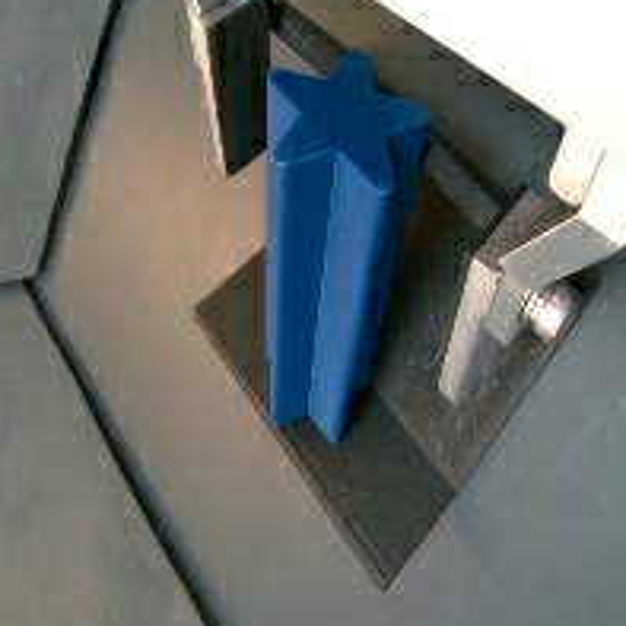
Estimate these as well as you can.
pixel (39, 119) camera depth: 31.3 cm
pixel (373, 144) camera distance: 12.2 cm
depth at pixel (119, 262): 30.9 cm
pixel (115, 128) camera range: 30.4 cm
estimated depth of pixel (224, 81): 14.8 cm
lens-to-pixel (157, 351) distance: 29.3 cm
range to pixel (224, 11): 14.2 cm
